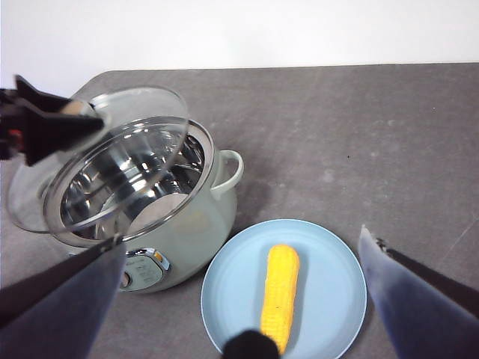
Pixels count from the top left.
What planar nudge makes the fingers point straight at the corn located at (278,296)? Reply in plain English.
Jog 3.9 cm right and 19.4 cm down.

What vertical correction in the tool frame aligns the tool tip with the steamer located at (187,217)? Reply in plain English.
Move the gripper 11.4 cm down.

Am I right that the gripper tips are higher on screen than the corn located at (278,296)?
Yes.

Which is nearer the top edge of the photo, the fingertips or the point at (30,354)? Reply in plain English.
The fingertips are closer to the top edge than the point at (30,354).

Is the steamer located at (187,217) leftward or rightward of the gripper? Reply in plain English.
left

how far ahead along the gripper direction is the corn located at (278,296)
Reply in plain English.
Close to 19.6 cm.

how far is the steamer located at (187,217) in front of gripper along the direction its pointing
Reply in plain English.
Estimated 23.9 cm.

